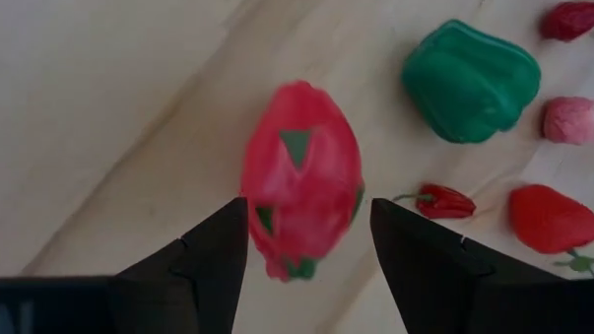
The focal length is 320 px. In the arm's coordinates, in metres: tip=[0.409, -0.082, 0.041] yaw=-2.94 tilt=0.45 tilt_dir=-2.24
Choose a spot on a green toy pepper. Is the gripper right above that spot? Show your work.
Green toy pepper: at (471, 78)
Going straight down, the gripper lands at: (310, 215)
Error right in the picture: about 0.076 m
Error up in the picture: about 0.052 m
Picture right, in the arm's axes = (cos(yaw), sin(yaw)) = (cos(-2.94), sin(-2.94)) = (-0.980, -0.200)
Picture up, in the arm's axes = (-sin(yaw), cos(yaw)) = (0.200, -0.980)
Move = error right * picture right + error up * picture up = 0.076 * (-0.980, -0.200) + 0.052 * (0.200, -0.980) = (-0.064, -0.066) m
Target = tip + move = (0.409, -0.082) + (-0.064, -0.066) = (0.345, -0.148) m
Length of the move = sqrt((-0.064)^2 + (-0.066)^2) = 0.092 m
Lined up (within 0.02 m)? 0.092 >= 0.02, so no
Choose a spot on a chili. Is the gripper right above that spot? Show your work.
Chili: at (444, 201)
Going straight down, the gripper lands at: (310, 215)
Error right in the picture: about 0.095 m
Error up in the picture: about -0.007 m, after correcting for the viewing angle (in raw pixels, the point is above the landing spot)
Picture right, in the arm's axes = (cos(yaw), sin(yaw)) = (cos(-2.94), sin(-2.94)) = (-0.980, -0.200)
Picture up, in the arm's axes = (-sin(yaw), cos(yaw)) = (0.200, -0.980)
Move = error right * picture right + error up * picture up = 0.095 * (-0.980, -0.200) + (-0.007) * (0.200, -0.980) = (-0.095, -0.012) m
Target = tip + move = (0.409, -0.082) + (-0.095, -0.012) = (0.314, -0.094) m
Length of the move = sqrt((-0.095)^2 + (-0.012)^2) = 0.096 m
Lined up (within 0.02 m)? 0.096 >= 0.02, so no
